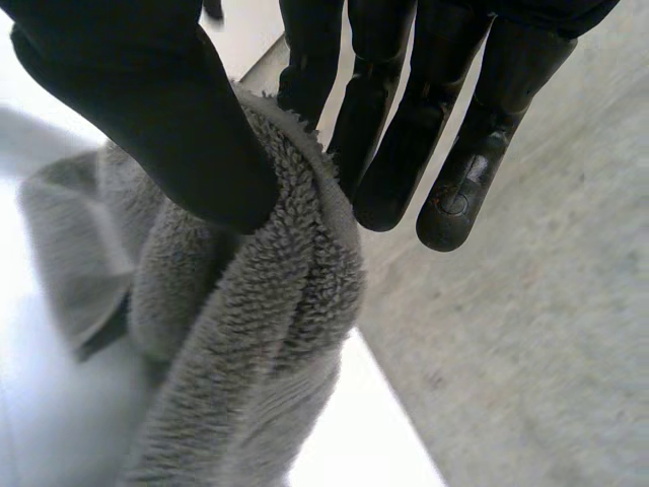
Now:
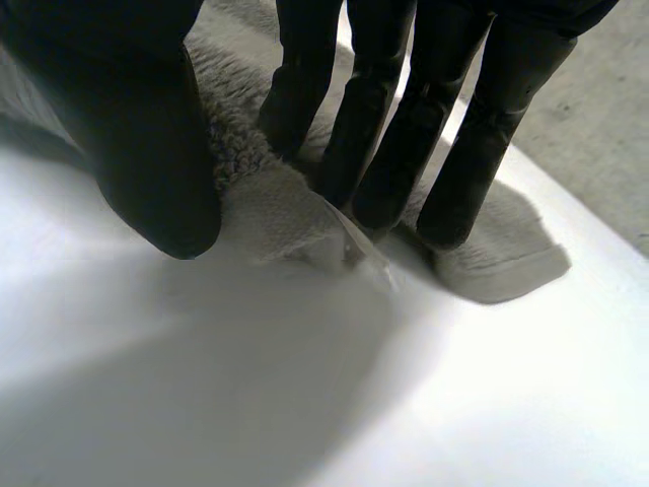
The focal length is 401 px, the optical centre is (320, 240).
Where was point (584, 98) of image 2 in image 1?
[454, 378]
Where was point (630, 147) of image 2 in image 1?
[480, 435]
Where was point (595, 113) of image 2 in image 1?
[460, 394]
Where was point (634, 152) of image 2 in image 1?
[482, 440]
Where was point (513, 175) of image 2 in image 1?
[383, 438]
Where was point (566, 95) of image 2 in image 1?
[441, 369]
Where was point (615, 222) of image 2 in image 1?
out of view
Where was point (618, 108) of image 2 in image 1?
[476, 397]
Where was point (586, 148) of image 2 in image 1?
[448, 421]
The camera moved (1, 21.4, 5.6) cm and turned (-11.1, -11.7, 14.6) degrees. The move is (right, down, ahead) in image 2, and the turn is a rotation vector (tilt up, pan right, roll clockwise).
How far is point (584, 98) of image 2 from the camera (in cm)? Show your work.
Match in image 1: (454, 378)
Lens distortion: small
Corrected for the turn = (454, 378) rotated by (11.1, 11.7, -14.6) degrees = (568, 255)
Disparity in y = 255 - 98 = 157 px
Pixels from centre = 255 - 240 = 15 px
Depth = (focal length * move down - pixels from centre * move ahead) / disparity = (401 * 21.4 - 15 * 5.6) / 157 = (8581.4 - 84) / 157 = 8497.4 / 157 = 54.1 cm
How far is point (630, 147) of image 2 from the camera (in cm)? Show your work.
Match in image 1: (480, 435)
Lens distortion: small
Corrected for the turn = (480, 435) rotated by (11.1, 11.7, -14.6) degrees = (608, 306)
Disparity in y = 306 - 147 = 159 px
Pixels from centre = 306 - 240 = 66 px
Depth = (focal length * move down - pixels from centre * move ahead) / disparity = (401 * 21.4 - 66 * 5.6) / 159 = (8581.4 - 369.6) / 159 = 8211.8 / 159 = 51.6 cm
